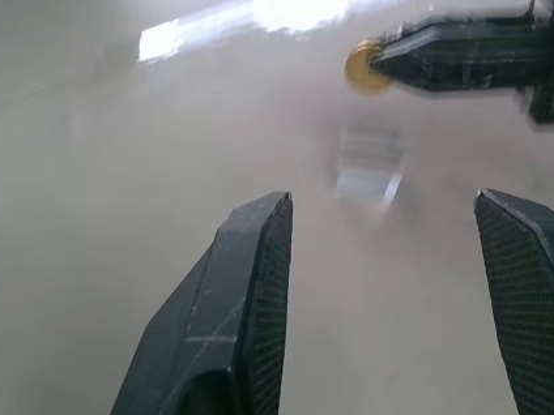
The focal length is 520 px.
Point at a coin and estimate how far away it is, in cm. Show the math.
Position in the image: (366, 65)
Endpoints: (358, 43), (372, 93)
Apparent size = √((372 − 358)² + (93 − 43)²) = 52 px
Actual size ≈ 2.2 cm
Distance = focal length × actual size ÷ apparent size = 520 × 2.2 ÷ 52 = 22.0 cm
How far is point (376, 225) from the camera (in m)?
0.209
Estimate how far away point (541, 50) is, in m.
0.197
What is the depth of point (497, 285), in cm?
9.1
